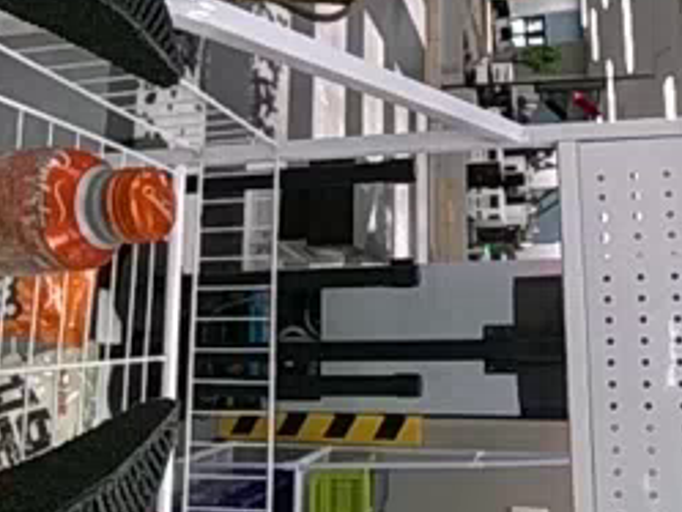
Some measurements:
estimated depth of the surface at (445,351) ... 135.8 cm.
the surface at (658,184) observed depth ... 43.0 cm.
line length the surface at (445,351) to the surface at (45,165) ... 115.2 cm.
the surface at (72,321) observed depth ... 58.7 cm.
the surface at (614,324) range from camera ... 42.9 cm.
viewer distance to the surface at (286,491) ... 192.1 cm.
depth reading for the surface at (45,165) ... 30.5 cm.
